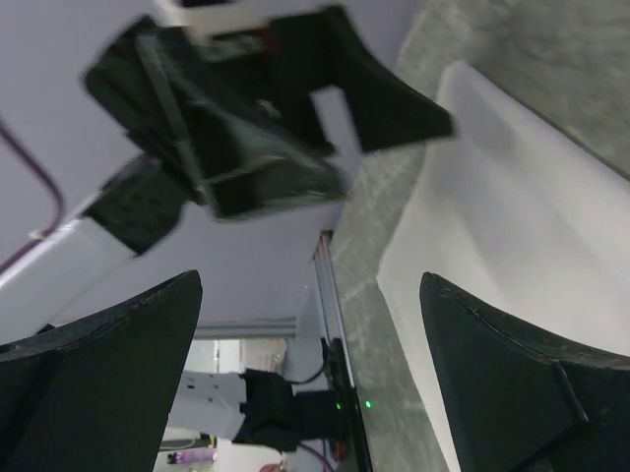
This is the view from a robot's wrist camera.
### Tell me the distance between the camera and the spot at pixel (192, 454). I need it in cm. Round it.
Approximately 226 centimeters

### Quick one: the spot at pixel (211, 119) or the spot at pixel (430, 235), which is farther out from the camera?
The spot at pixel (430, 235)

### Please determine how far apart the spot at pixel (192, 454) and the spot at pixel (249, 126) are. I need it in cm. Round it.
Approximately 259 centimeters

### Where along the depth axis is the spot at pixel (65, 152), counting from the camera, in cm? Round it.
Approximately 50 centimeters

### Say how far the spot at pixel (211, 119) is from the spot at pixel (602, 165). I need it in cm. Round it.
Approximately 20 centimeters

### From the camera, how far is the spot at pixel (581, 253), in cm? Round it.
Approximately 20 centimeters

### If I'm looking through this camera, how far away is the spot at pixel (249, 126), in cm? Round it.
Approximately 18 centimeters

